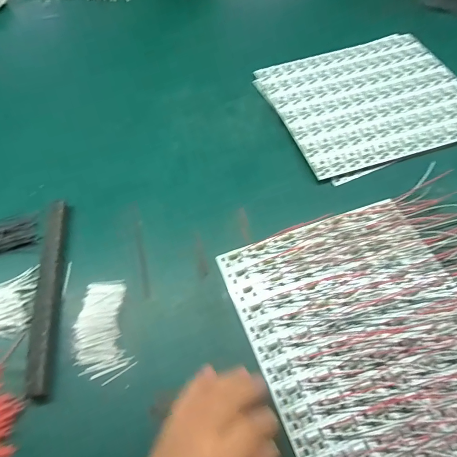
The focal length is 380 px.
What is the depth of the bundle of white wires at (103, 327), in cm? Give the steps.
Endpoints: (94, 283), (105, 385)
Physical size ≈ 11.3 cm
Size in pixels = √((105 - 94)² + (385 - 283)²) = 103 px
Distance from the camera = focal length × physical size / size in pixels = 380 × 11.3 / 103 = 41.7 cm
